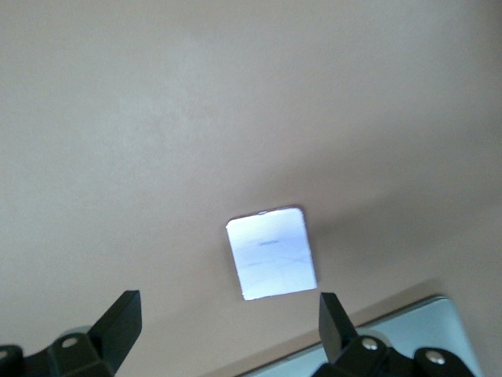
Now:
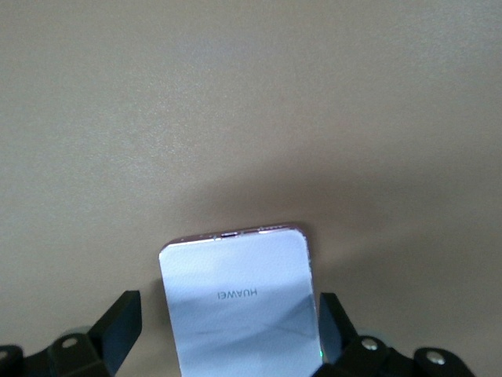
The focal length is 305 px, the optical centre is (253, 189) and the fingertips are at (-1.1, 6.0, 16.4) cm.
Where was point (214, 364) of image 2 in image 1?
[258, 280]
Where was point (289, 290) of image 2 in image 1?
[294, 238]
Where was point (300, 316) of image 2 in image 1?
[302, 251]
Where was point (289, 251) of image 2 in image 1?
[293, 219]
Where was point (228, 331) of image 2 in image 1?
[264, 263]
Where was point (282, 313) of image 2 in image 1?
[292, 251]
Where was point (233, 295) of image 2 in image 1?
[266, 243]
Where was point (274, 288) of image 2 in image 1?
[287, 238]
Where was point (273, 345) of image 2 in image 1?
[288, 268]
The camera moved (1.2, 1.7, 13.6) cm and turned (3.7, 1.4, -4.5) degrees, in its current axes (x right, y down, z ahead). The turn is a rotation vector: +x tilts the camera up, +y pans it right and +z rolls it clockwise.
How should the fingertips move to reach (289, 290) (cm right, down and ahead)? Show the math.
In image 1: (294, 238)
Lens distortion: small
Without the rotation = (294, 238) rotated by (-3.7, -1.4, 4.5) degrees = (282, 261)
Shift in y = 261 - 290 = -29 px
Pixels from centre = 261 - 189 = 72 px
Depth = (focal length * move down - pixels from centre * move ahead) / shift = (305 * 1.7 - 72 * 13.6) / (-29) = (518.5 - 979.2) / (-29) = -460.7 / (-29) = 15.9 cm
Right of the camera = (x - centre x) * depth / focal length = (289 - 253) * 15.9 / 305 = 1.9 cm
Down from the camera = (y - centre y) * depth / focal length = (290 - 189) * 15.9 / 305 = 5.3 cm
Offset = (right, down, depth) - fingertips = (1.9, 5.3, 15.9) - (-1.1, 6.0, 16.4) = (3.0, -0.7, -0.5) cm
Between the fingers? maybe
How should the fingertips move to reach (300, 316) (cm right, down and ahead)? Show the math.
In image 1: (302, 251)
Lens distortion: small
Without the rotation = (302, 251) rotated by (-3.7, -1.4, 4.5) degrees = (289, 275)
Shift in y = 275 - 316 = -41 px
Pixels from centre = 275 - 189 = 86 px
Depth = (focal length * move down - pixels from centre * move ahead) / shift = (305 * 1.7 - 86 * 13.6) / (-41) = (518.5 - 1169.6) / (-41) = -651.1 / (-41) = 15.9 cm
Right of the camera = (x - centre x) * depth / focal length = (300 - 253) * 15.9 / 305 = 2.5 cm
Down from the camera = (y - centre y) * depth / focal length = (316 - 189) * 15.9 / 305 = 6.6 cm
Offset = (right, down, depth) - fingertips = (2.5, 6.6, 15.9) - (-1.1, 6.0, 16.4) = (3.6, 0.6, -0.5) cm
Between the fingers? maybe
